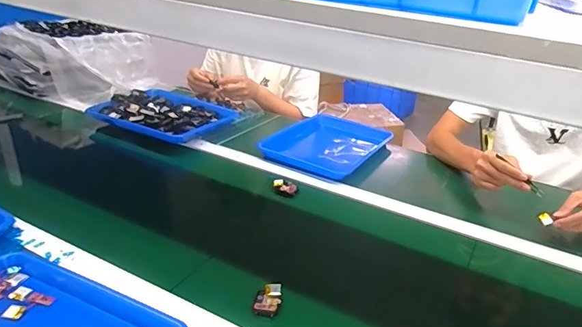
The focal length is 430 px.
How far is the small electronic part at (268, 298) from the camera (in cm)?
61.7
